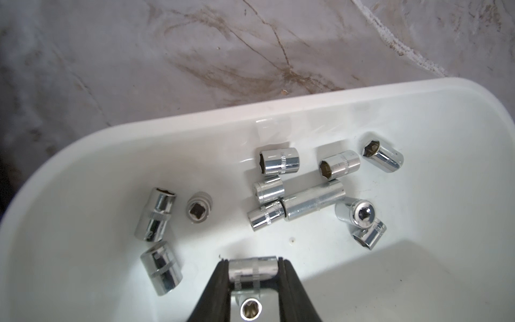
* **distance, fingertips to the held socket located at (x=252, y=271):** 1.4 centimeters
